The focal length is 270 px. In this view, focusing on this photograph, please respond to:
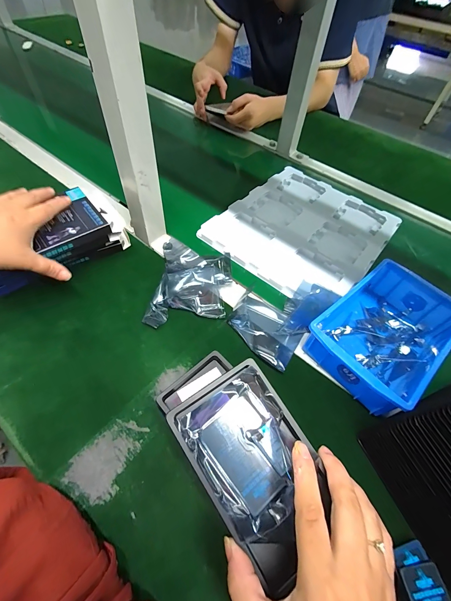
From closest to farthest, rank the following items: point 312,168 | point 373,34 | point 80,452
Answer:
point 80,452
point 312,168
point 373,34

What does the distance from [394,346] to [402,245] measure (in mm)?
258

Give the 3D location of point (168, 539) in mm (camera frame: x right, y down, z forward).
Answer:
(-52, 220, 250)

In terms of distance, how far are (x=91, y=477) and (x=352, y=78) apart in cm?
187.0

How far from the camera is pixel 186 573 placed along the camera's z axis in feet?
0.778

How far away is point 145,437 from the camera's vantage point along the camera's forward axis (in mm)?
301

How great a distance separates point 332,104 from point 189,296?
119.0 cm

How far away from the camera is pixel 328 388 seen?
35.4 centimetres

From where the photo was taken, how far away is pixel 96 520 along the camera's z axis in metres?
0.256

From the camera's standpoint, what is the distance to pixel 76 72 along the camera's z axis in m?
1.099

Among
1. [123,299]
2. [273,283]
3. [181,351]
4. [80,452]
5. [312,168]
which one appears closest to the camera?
[80,452]

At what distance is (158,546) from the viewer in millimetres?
246

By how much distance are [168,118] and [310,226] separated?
581 mm

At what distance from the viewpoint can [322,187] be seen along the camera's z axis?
1.998ft

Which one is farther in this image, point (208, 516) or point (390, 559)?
point (208, 516)

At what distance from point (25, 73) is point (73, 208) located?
1.240 metres

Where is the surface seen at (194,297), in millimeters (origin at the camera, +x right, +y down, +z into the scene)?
(-45, -4, 400)

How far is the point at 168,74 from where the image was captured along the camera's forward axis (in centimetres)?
100.5

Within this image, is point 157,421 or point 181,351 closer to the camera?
point 157,421

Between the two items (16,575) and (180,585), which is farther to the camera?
(180,585)

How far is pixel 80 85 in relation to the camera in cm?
113.7

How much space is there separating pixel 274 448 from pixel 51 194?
41.3 centimetres

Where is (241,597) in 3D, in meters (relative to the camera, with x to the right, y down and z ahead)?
(0.010, 0.191, 0.174)
